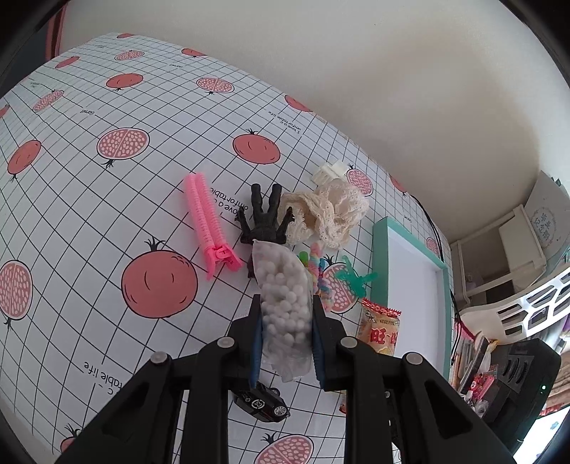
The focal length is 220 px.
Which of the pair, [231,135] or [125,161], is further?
[231,135]

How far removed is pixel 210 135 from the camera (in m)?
0.259

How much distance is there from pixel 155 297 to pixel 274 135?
0.284 m

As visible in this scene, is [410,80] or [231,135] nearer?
[231,135]

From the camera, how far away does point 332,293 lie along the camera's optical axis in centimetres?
24.6

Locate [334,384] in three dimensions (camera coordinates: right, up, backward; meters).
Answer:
(0.019, -0.050, -0.065)

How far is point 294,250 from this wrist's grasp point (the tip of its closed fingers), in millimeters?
119

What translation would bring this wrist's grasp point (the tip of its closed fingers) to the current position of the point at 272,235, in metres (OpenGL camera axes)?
(-0.008, 0.043, -0.075)

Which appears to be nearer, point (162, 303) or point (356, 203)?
point (162, 303)

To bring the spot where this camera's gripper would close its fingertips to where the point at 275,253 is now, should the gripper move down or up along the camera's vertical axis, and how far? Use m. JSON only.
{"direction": "up", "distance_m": 0.030}

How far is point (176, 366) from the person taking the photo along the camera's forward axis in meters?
0.066

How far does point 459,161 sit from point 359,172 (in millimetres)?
316

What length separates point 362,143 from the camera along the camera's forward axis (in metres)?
0.491

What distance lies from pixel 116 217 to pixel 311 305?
194 millimetres

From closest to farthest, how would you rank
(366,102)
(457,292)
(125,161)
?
(125,161) → (366,102) → (457,292)

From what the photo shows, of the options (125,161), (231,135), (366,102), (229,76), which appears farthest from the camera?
(366,102)

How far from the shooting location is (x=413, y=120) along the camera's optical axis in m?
0.387

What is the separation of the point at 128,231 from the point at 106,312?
78 millimetres

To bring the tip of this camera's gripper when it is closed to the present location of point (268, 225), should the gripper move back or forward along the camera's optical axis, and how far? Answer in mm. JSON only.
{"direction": "forward", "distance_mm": 82}

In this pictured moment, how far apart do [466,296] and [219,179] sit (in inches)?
25.61

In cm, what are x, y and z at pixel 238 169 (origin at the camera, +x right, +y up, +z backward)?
(-5.3, 9.4, -25.7)

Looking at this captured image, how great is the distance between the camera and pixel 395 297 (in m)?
0.291

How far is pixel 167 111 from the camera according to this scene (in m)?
0.242

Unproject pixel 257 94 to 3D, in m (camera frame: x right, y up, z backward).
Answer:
(-0.048, 0.293, -0.352)

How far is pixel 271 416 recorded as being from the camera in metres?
0.133

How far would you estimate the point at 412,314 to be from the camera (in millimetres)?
298

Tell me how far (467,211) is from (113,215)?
0.791 meters
